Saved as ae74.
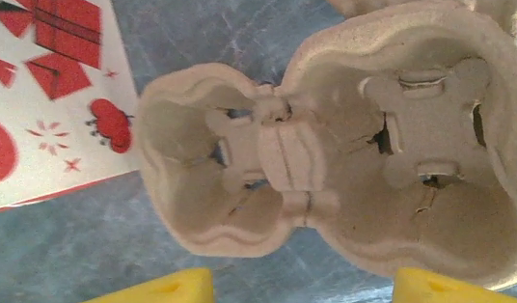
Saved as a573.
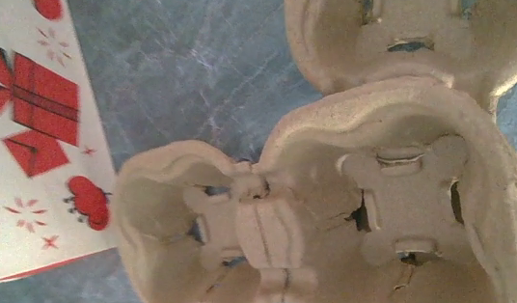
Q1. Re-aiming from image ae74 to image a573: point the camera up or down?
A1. up

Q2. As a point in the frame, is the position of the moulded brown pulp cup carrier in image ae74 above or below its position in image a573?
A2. above

